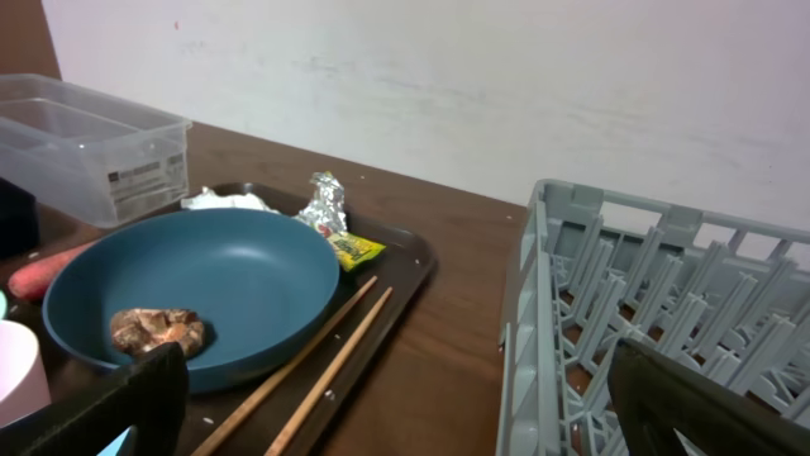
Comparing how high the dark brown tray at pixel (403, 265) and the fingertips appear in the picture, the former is higher.
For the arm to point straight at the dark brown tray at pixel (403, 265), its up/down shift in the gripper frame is 15 centimetres down.
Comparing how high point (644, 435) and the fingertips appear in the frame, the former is lower.
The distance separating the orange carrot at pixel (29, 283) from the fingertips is 36 centimetres.
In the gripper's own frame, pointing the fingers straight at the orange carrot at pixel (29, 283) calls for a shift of 29 centimetres left and 10 centimetres down.
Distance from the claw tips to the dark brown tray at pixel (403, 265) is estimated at 34 centimetres.
